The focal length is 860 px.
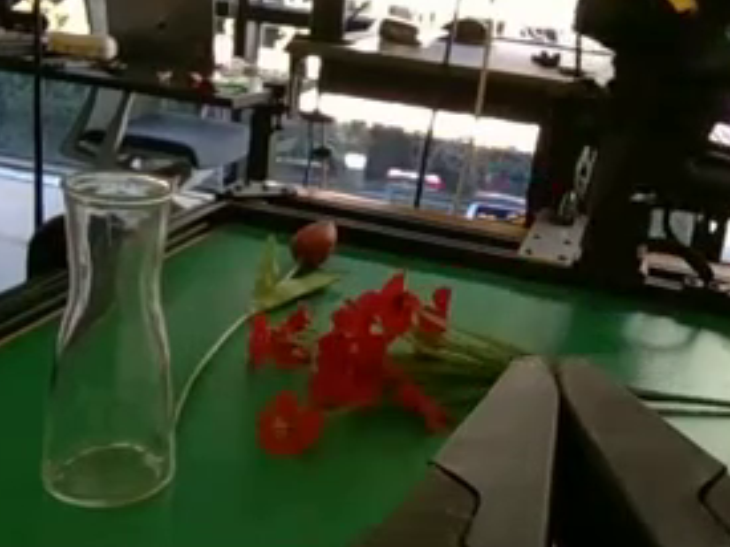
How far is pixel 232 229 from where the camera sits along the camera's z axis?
83.7cm

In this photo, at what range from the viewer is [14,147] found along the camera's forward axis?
3.78 m

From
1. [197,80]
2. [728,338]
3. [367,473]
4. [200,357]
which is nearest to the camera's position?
[367,473]

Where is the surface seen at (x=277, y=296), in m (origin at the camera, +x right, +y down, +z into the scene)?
(-0.066, 0.017, 0.687)

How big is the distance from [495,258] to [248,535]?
0.43 meters

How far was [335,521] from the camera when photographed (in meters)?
0.43

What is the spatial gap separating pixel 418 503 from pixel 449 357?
19.14 inches

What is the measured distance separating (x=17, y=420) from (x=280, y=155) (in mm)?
2178

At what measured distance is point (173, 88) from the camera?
2268 millimetres

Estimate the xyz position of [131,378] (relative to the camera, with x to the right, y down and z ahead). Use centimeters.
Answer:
(-10.5, 4.8, 41.2)

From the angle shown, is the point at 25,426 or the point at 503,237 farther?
the point at 503,237

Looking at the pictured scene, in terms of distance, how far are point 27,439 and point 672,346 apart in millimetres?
465

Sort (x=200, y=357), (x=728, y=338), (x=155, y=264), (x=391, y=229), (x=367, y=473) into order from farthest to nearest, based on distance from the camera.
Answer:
(x=391, y=229), (x=728, y=338), (x=200, y=357), (x=367, y=473), (x=155, y=264)

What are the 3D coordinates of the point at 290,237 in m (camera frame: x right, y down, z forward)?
(-0.068, -0.035, 0.834)

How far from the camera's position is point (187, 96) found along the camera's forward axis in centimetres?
226.2

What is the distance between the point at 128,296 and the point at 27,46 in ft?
7.21

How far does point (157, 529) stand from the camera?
41.3 centimetres

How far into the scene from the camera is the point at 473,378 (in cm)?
55.6

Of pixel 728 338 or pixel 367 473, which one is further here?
pixel 728 338

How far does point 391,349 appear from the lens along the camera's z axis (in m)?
0.55

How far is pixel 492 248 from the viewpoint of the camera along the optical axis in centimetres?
79.7

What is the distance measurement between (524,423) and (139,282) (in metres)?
0.34

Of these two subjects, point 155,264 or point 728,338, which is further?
point 728,338
